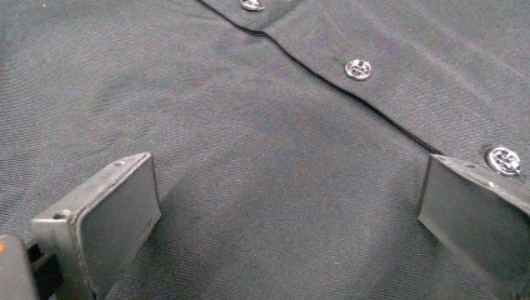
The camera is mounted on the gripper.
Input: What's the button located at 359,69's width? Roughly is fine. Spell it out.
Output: eleven millimetres
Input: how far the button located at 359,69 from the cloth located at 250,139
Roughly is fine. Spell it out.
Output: fifty-nine millimetres
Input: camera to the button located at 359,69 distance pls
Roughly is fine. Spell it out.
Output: one hundred twenty millimetres
